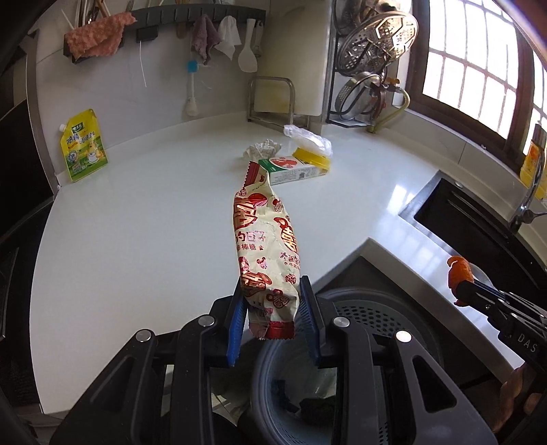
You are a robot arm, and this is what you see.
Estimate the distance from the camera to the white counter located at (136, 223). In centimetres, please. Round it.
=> 26 cm
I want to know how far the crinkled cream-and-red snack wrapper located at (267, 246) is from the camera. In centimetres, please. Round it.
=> 12 cm
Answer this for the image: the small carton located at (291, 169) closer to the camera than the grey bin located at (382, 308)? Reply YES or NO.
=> NO
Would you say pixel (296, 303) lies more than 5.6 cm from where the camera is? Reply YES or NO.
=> YES
